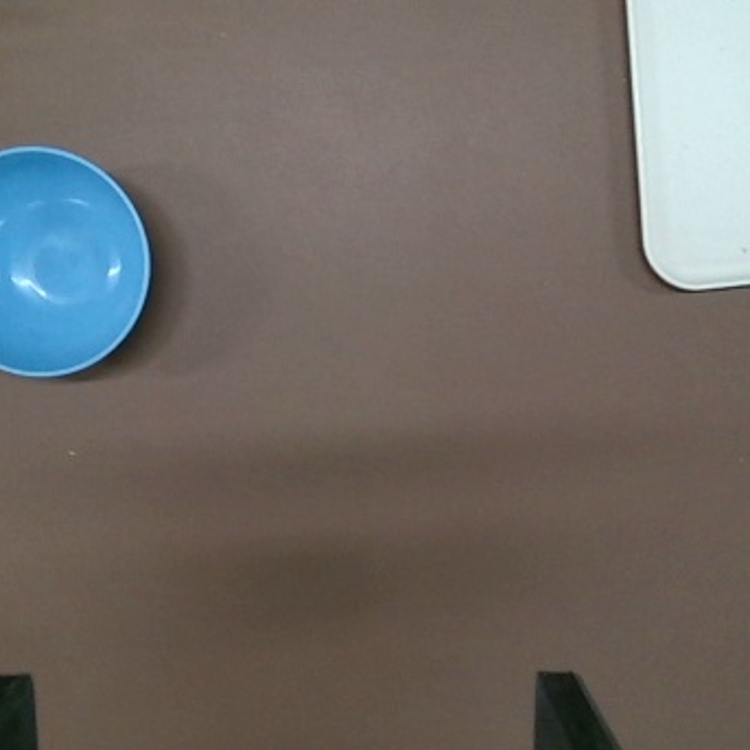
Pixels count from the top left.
Along the gripper's pointing direction, would the blue bowl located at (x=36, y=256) lie beyond a 80 centimetres advance?
No
How much left-right adjustment before the fingers are lined up with the blue bowl? I need it in cm. A rough figure will do. Say it as you would aloud.
Left eighteen centimetres
Looking at the wrist feed, should the fingers be moved up or down to point at the blue bowl?
Up
